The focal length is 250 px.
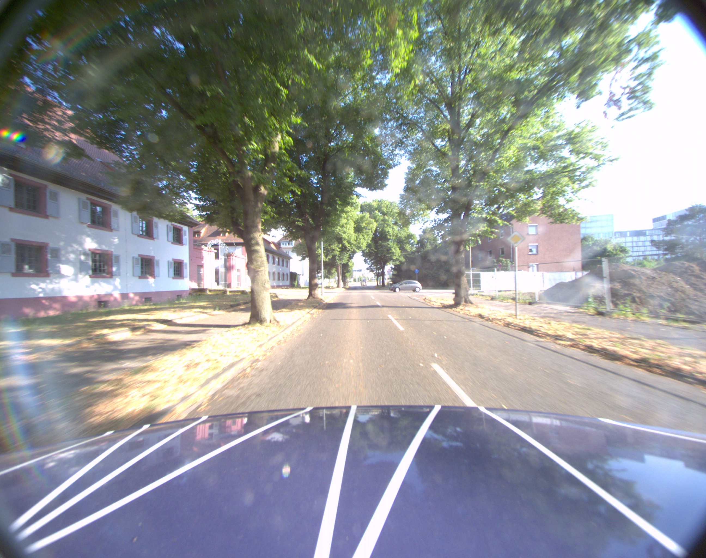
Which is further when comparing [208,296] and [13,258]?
[208,296]

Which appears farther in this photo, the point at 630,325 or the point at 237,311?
the point at 237,311

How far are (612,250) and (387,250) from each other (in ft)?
146

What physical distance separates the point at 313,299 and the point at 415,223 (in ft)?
30.1

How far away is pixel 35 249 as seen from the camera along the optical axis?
39.5 ft

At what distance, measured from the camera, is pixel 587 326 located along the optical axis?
24.8ft

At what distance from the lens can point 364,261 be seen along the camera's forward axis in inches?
2527

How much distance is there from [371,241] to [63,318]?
41278 mm

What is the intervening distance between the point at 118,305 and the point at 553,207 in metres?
25.5

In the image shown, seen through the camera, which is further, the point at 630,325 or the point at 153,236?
the point at 153,236

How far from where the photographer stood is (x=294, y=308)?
43.5 feet

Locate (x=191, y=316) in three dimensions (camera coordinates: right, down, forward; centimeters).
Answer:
(-677, 142, 1029)

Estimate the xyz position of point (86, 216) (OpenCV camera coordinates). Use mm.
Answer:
(-15238, -3710, 14092)

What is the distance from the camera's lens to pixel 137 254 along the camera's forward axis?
56.9 ft

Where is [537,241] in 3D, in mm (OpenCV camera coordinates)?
(25370, -5530, 34400)

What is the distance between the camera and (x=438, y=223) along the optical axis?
38.9 ft

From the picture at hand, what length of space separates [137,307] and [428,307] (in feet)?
58.5

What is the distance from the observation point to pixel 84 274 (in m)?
13.9

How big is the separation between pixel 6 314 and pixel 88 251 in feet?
15.2

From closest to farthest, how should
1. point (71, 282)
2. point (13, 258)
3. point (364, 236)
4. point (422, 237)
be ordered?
point (13, 258), point (71, 282), point (364, 236), point (422, 237)

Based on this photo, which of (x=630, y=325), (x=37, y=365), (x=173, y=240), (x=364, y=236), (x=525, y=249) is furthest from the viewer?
(x=364, y=236)

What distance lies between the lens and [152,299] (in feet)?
60.8

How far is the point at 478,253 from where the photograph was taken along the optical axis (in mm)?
44762
